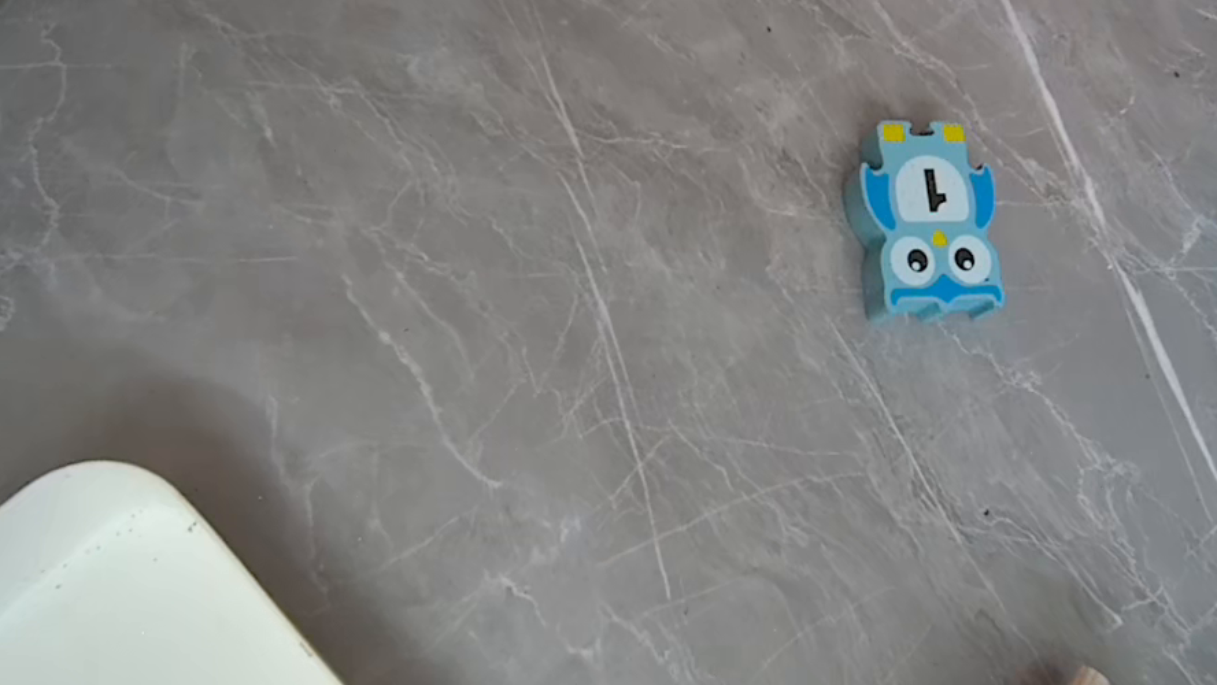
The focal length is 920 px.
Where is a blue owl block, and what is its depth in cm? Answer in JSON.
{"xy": [920, 204], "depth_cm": 34.1}
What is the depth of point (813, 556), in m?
0.320
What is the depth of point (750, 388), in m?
0.329
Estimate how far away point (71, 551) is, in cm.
26.8
